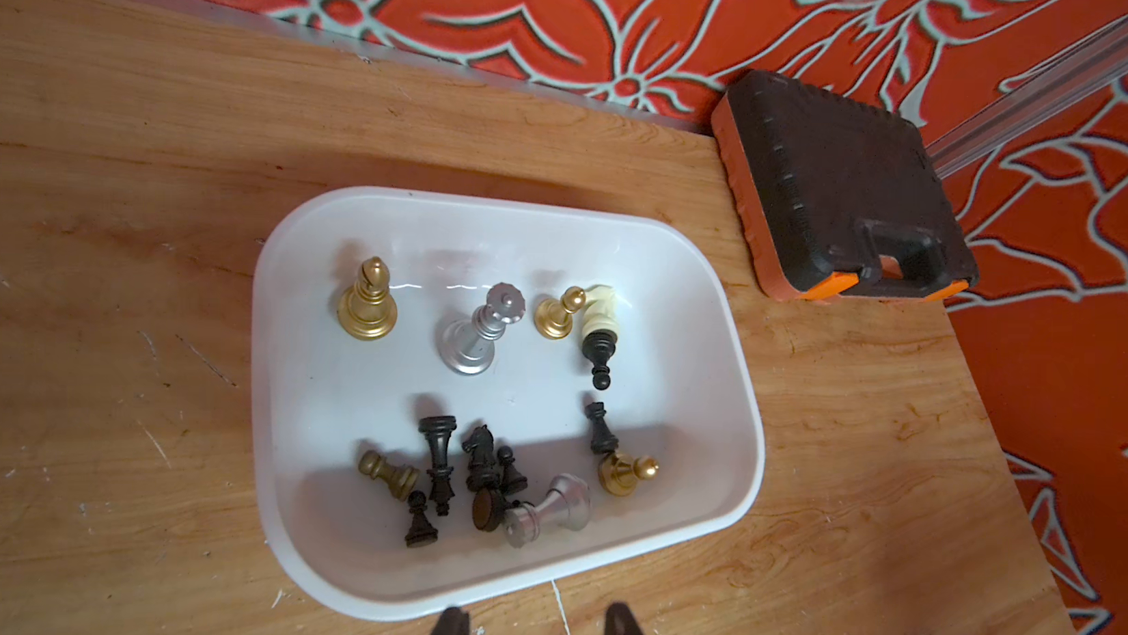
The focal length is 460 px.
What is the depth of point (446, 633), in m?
0.08
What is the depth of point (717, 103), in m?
0.45
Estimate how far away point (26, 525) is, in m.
0.17
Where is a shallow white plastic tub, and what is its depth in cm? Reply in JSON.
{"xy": [342, 392], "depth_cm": 23.1}
